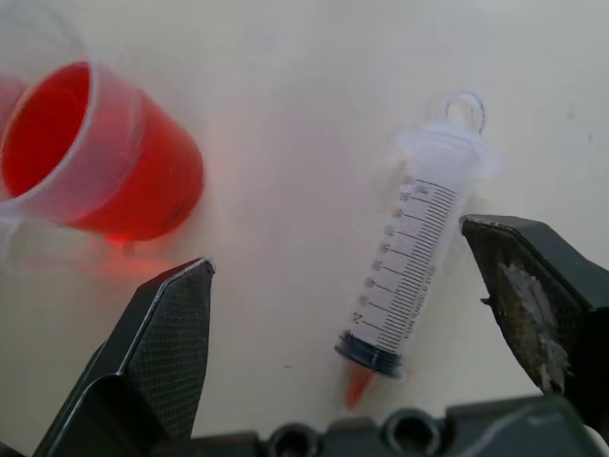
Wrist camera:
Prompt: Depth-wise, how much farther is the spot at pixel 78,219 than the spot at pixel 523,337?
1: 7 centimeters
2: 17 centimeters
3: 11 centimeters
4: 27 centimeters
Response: 3

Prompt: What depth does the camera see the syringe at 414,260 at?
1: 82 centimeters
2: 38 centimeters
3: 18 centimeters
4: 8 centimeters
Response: 3

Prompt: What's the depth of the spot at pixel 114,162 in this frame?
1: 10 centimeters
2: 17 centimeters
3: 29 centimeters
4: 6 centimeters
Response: 2

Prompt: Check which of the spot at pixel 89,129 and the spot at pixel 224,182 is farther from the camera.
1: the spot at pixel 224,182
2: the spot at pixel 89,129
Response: 1

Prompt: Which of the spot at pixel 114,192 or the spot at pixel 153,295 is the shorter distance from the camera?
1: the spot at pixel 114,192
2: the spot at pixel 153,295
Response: 2

